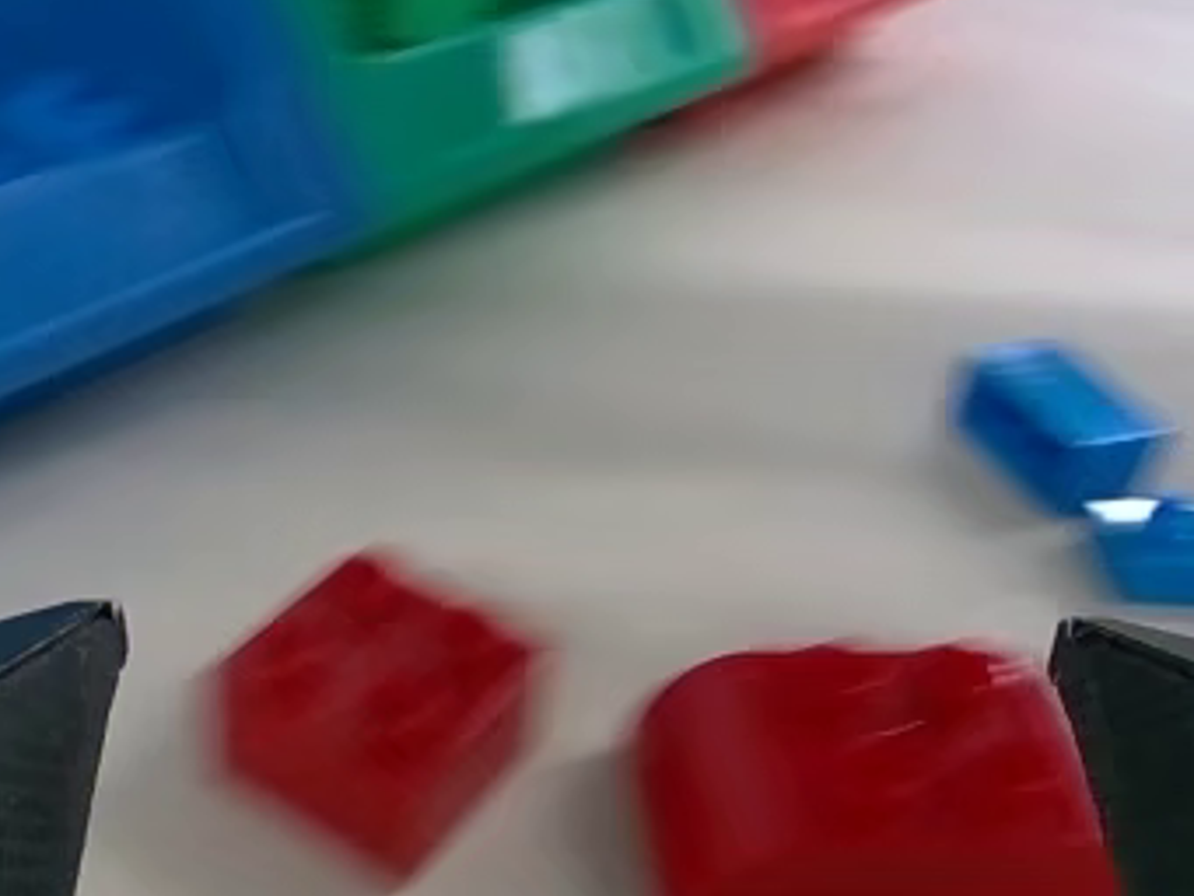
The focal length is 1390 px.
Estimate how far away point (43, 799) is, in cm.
8.6
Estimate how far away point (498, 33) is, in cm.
25.9
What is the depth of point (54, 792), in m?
0.088
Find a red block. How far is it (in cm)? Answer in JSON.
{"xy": [828, 792], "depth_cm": 15.6}
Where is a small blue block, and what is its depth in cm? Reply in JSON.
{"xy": [1045, 418], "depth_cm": 23.5}
